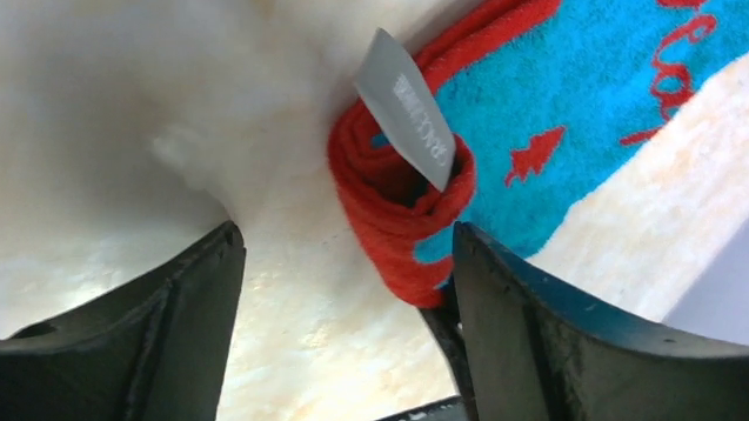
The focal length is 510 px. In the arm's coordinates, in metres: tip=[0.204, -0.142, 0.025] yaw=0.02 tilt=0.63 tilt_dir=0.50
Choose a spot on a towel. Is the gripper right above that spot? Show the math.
Towel: pixel (567, 68)
Where the gripper would land: (311, 199)
Offset right in the picture ≈ 0.099 m
Offset up in the picture ≈ 0.028 m
Picture right, in the arm's axes = (cos(yaw), sin(yaw)) = (cos(0.02), sin(0.02)) = (1.000, 0.020)
Picture up, in the arm's axes = (-sin(yaw), cos(yaw)) = (-0.020, 1.000)
Move = offset right × picture right + offset up × picture up = 0.099 × (1.000, 0.020) + 0.028 × (-0.020, 1.000) = (0.098, 0.030) m
New position = tip + move = (0.204, -0.142) + (0.098, 0.030) = (0.302, -0.112) m
Distance to move = √(0.098² + 0.030²) = 0.102 m
Lined up (within 0.02 m)? 0.102 ≥ 0.02, so no
